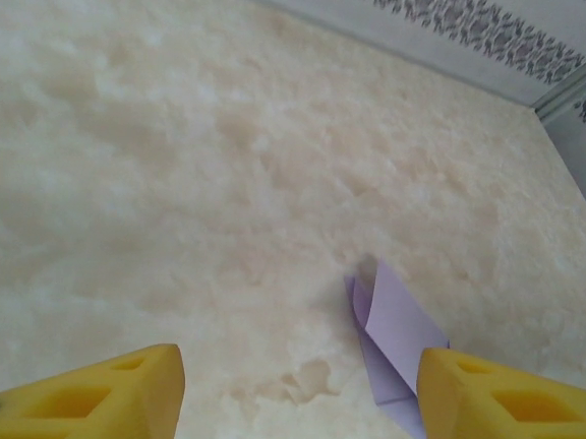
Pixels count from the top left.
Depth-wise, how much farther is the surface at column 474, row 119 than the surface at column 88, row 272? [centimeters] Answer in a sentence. The front-to-back separation from the surface at column 88, row 272 back to the surface at column 474, row 119 is 36.3 cm.
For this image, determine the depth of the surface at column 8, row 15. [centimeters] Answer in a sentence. The image puts the surface at column 8, row 15 at a depth of 30.5 cm.
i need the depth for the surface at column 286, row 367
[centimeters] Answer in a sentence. The camera is separated from the surface at column 286, row 367 by 27.0 cm.
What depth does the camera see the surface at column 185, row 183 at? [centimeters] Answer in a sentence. The surface at column 185, row 183 appears at a camera distance of 30.5 cm.
